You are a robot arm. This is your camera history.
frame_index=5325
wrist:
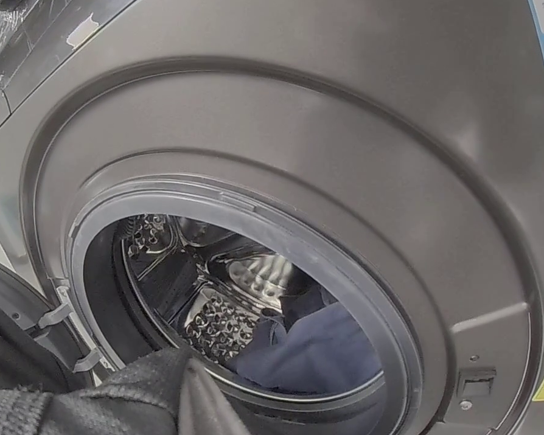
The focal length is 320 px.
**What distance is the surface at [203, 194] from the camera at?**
17.3 cm

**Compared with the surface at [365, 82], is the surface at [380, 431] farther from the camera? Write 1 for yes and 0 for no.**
1

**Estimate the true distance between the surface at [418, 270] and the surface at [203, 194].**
11.7 cm

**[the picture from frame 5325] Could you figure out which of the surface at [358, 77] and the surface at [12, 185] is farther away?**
the surface at [12, 185]

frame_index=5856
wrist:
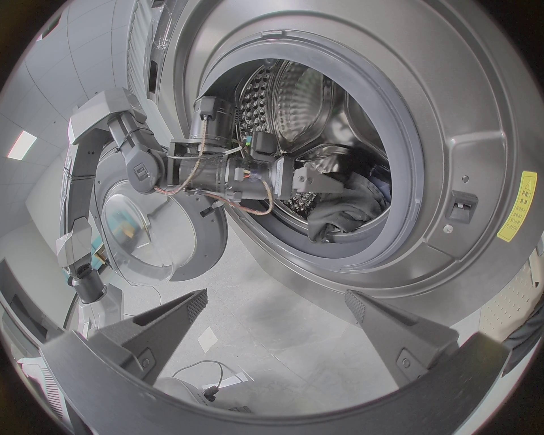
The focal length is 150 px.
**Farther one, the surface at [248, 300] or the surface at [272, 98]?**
the surface at [248, 300]

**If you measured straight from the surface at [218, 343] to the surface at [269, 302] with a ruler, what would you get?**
27.2 cm

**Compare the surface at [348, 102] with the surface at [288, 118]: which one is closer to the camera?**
the surface at [348, 102]

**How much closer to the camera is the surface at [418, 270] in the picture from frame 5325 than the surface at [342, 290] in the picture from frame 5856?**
8.9 cm

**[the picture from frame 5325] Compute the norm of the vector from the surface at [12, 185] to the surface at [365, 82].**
31.0 cm

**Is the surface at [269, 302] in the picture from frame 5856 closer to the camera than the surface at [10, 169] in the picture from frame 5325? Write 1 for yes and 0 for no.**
0

